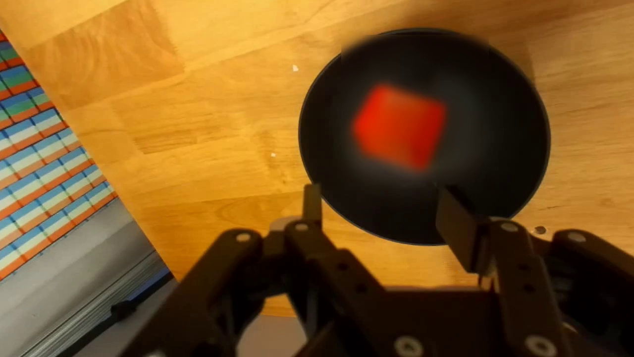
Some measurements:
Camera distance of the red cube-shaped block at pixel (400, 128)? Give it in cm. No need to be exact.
30 centimeters.
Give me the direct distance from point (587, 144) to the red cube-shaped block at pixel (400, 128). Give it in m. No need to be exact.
0.14 meters.
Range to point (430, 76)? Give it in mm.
265 millimeters.
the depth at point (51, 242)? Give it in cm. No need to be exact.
71 centimeters.
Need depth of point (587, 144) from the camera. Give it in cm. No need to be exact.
27 centimeters.
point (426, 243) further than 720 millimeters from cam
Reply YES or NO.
NO.
